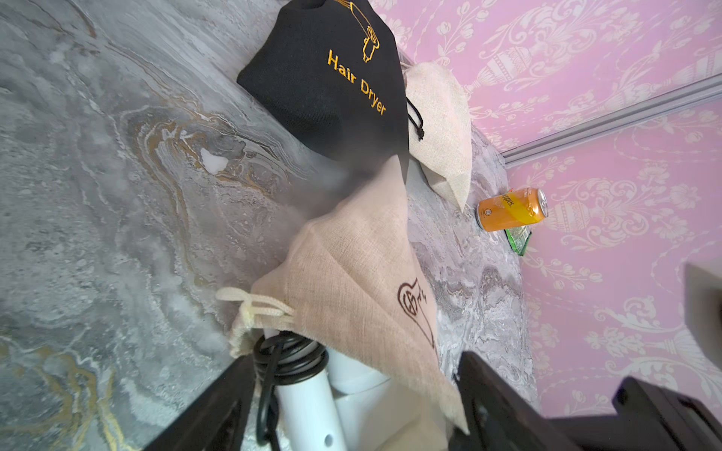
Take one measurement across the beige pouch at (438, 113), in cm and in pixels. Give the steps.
Actual size ≈ 21.0 cm
Opposite edges: (435, 64), (444, 198)
Size in pixels = √((444 − 435)² + (198 − 64)²) = 134 px
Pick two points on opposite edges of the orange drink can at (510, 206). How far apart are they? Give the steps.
Actual size ≈ 6.4 cm
Opposite edges: (508, 193), (515, 227)
Size in pixels = √((515 − 508)² + (227 − 193)²) = 35 px
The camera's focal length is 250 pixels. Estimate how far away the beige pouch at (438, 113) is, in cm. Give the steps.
Depth = focal length × actual size ÷ size in pixels = 250 × 21.0 ÷ 134 = 39.2 cm
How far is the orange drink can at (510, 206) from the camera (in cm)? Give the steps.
Depth = focal length × actual size ÷ size in pixels = 250 × 6.4 ÷ 35 = 45.7 cm
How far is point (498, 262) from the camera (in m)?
0.573
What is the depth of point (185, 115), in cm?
20.5
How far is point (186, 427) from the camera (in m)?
0.063
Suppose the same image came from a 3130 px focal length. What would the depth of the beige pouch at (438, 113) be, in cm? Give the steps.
Depth = focal length × actual size ÷ size in pixels = 3130 × 21.0 ÷ 134 = 490.5 cm
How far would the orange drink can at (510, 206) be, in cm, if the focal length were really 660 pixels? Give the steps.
Depth = focal length × actual size ÷ size in pixels = 660 × 6.4 ÷ 35 = 120.7 cm
